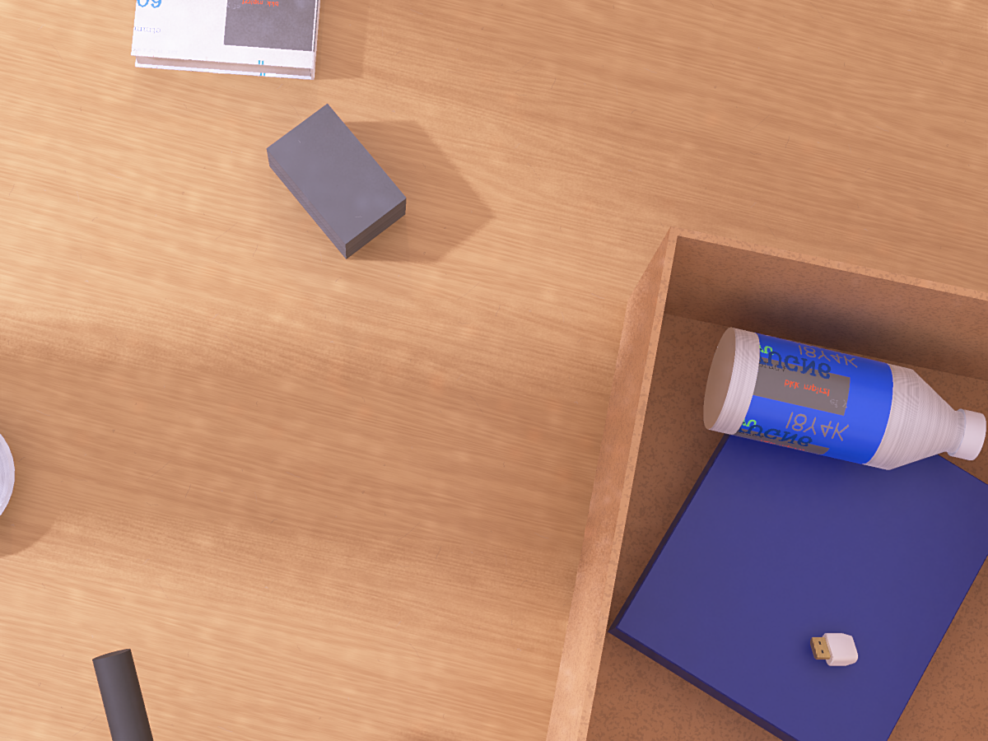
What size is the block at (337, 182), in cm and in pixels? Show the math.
Real size ≈ 8.7 cm
Opposite edges: (294, 128), (379, 233)
Size in the image = √((379 − 294)² + (233 − 128)²) = 135 px
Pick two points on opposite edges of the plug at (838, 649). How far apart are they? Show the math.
Real size ≈ 2.7 cm
Opposite edges: (812, 649), (855, 649)
Size in the image = 855 − 812 = 43 px
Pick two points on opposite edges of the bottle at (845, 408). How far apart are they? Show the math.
Real size ≈ 6.3 cm
Opposite edges: (834, 457), (858, 356)
Size in the image = √((858 − 834)² + (457 − 356)²) = 104 px
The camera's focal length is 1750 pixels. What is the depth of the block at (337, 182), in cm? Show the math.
Depth = focal length × real size ÷ size in the image = 1750 × 8.7 ÷ 135 = 112.8 cm
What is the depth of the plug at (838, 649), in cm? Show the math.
Depth = focal length × real size ÷ size in the image = 1750 × 2.7 ÷ 43 = 109.9 cm
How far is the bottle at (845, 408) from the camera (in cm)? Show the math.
Depth = focal length × real size ÷ size in the image = 1750 × 6.3 ÷ 104 = 106.0 cm
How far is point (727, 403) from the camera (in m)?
1.046
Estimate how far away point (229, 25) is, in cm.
116.4
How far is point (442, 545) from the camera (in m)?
1.123
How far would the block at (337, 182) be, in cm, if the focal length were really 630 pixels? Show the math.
Depth = focal length × real size ÷ size in the image = 630 × 8.7 ÷ 135 = 40.6 cm
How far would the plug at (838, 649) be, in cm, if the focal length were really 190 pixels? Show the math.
Depth = focal length × real size ÷ size in the image = 190 × 2.7 ÷ 43 = 11.9 cm
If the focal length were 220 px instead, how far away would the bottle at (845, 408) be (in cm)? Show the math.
Depth = focal length × real size ÷ size in the image = 220 × 6.3 ÷ 104 = 13.3 cm
